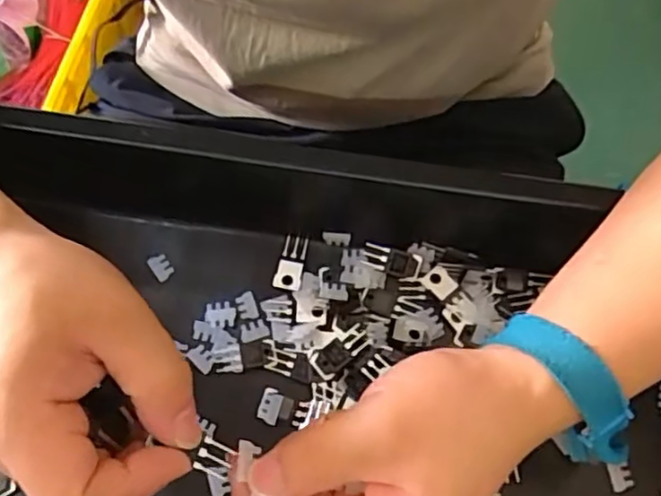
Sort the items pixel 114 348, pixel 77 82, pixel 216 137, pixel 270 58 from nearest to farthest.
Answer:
pixel 114 348, pixel 270 58, pixel 216 137, pixel 77 82

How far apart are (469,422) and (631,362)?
6.9 centimetres

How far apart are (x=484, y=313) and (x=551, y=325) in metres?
0.104

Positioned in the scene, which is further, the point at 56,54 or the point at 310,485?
the point at 56,54

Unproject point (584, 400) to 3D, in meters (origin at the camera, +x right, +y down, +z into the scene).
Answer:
(0.098, 0.059, 0.254)

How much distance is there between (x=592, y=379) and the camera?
25.3 cm

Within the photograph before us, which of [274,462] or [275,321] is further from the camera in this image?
[275,321]

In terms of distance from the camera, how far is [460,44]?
43.6cm

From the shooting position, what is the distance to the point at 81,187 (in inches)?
15.55

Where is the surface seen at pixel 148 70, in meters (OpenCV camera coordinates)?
(-0.157, -0.151, 0.569)

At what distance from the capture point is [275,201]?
409 mm

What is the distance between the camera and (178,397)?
0.236 meters

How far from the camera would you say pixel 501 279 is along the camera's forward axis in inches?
15.13

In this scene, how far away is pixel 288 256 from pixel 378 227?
56 millimetres

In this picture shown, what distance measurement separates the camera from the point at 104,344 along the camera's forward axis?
0.746ft

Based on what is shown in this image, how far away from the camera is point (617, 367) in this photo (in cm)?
25.4

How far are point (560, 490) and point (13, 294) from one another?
28.0 cm

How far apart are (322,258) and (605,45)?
4.440 feet

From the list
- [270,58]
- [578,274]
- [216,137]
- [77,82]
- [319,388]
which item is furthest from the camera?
[77,82]

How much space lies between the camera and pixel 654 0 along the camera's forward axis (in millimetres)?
1466

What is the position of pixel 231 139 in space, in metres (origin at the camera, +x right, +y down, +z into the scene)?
(-0.076, -0.082, 0.507)

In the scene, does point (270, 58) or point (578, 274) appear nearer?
point (578, 274)

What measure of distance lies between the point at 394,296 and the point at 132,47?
38.2cm
